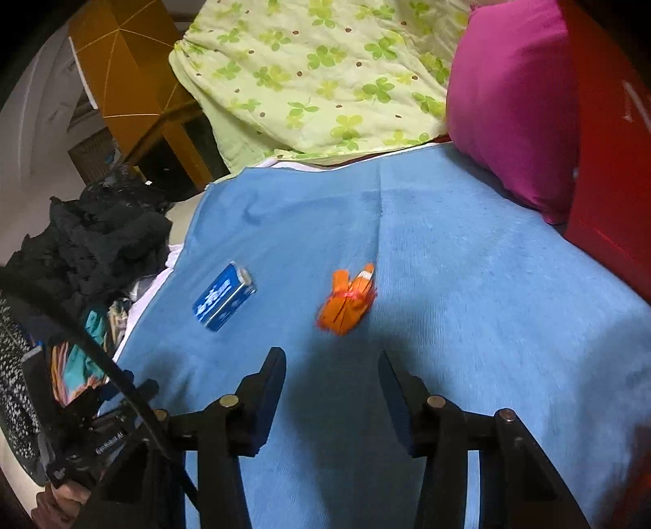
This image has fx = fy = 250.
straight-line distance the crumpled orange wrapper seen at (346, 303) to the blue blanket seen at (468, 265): 0.12 m.
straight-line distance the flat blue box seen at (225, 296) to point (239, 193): 0.36 m.
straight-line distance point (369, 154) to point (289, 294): 0.49 m.
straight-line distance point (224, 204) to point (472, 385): 0.60 m.
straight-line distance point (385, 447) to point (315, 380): 0.08 m.
